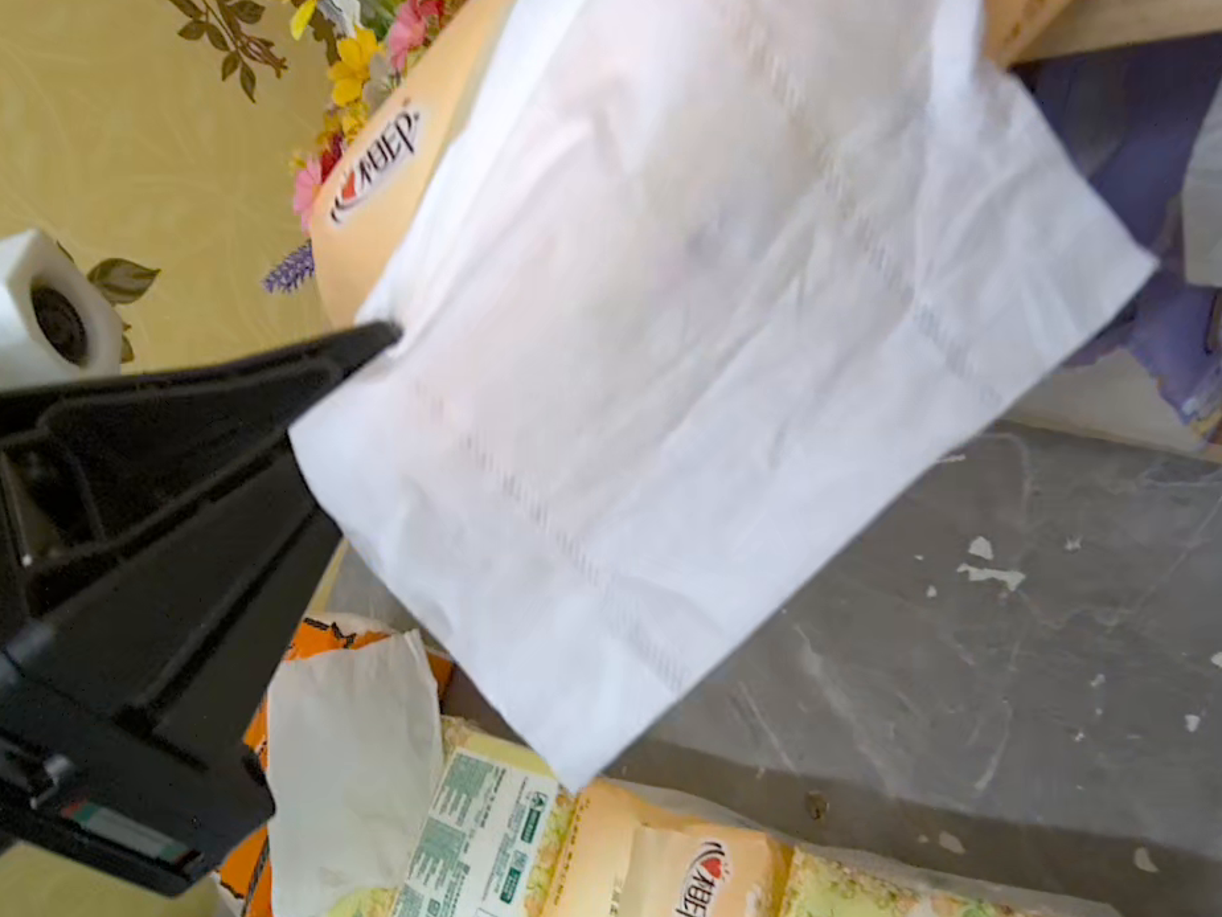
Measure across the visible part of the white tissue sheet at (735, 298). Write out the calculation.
True span ~ 9.2 cm
Edges: (501, 33), (905, 489)
Apparent span = sqrt((905 - 501)**2 + (489 - 33)**2) = 609 px
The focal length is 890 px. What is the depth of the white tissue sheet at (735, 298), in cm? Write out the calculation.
Distance = focal length * true span / apparent span = 890 * 9.2 / 609 = 13.4 cm
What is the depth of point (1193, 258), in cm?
18.9
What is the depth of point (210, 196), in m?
0.703
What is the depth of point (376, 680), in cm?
42.7
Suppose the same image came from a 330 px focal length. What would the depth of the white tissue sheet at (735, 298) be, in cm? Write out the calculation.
Distance = focal length * true span / apparent span = 330 * 9.2 / 609 = 5.0 cm
